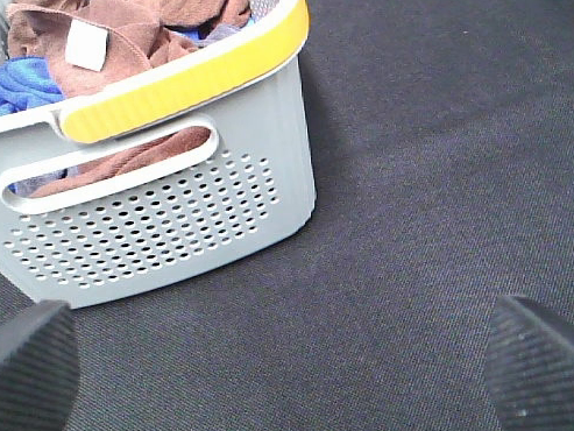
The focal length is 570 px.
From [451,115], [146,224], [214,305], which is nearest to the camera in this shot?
[146,224]

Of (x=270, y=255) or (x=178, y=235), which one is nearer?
(x=178, y=235)

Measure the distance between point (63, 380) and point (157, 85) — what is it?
0.190 meters

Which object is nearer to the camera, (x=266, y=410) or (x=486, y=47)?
(x=266, y=410)

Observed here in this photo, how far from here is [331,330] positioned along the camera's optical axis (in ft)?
1.291

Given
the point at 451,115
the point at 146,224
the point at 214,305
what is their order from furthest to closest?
1. the point at 451,115
2. the point at 214,305
3. the point at 146,224

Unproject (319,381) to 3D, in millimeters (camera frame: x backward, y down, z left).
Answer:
(-374, 106, -21)

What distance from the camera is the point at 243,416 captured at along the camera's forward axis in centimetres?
36.9

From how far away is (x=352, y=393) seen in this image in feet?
1.204

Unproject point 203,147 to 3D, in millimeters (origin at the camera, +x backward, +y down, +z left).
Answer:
(-327, -39, 48)

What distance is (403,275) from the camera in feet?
1.342

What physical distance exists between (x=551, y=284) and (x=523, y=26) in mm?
280

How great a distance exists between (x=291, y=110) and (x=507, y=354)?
0.833ft

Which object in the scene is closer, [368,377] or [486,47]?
[368,377]

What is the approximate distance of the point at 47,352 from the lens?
0.106 m

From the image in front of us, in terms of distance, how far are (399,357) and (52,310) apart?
299mm

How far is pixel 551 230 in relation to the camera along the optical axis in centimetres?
41.1

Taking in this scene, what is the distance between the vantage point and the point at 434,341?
377 mm

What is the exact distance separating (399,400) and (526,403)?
0.870 ft

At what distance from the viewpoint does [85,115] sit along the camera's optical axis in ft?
0.916

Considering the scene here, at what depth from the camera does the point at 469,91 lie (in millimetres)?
506

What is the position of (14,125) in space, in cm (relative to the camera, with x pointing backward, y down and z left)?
(-27.8, -4.4, 13.2)

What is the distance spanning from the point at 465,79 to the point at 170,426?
1.230ft
